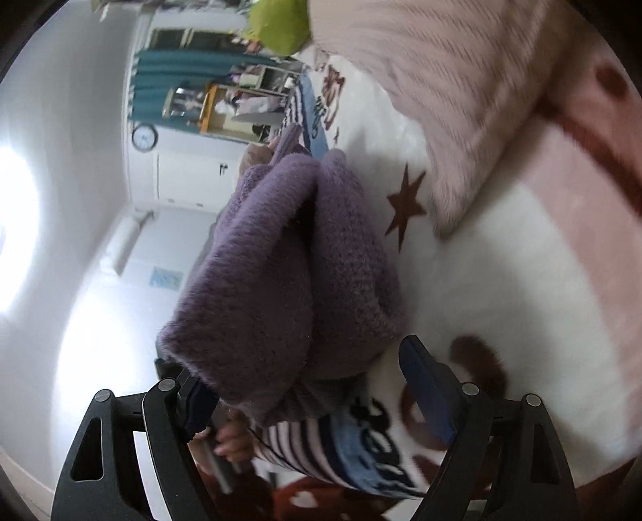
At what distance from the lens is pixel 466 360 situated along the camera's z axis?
0.309 ft

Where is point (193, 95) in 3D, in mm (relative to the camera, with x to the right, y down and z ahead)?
(-1394, -2020, 2045)

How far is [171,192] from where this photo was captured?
325.4cm

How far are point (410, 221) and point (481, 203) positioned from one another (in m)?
0.057

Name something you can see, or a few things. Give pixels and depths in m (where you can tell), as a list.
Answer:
- white printed blanket (502, 301): 0.082 m
- sweater (289, 281)

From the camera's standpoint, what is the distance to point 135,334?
216.8 centimetres

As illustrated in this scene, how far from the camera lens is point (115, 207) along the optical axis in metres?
2.780

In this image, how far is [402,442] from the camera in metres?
0.116

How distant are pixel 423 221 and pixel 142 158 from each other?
13.087 ft

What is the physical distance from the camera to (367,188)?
215 millimetres

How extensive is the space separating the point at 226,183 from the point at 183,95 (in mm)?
1533

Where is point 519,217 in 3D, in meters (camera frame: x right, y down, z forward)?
(0.089, -0.024, 0.078)

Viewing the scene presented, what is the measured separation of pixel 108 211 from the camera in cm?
257.7

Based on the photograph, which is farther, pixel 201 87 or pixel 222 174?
pixel 222 174

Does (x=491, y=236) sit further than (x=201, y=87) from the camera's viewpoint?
No

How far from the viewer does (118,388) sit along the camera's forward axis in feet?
5.708

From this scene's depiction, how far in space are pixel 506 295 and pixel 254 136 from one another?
3.189 m

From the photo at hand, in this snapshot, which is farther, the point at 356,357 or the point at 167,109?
the point at 167,109
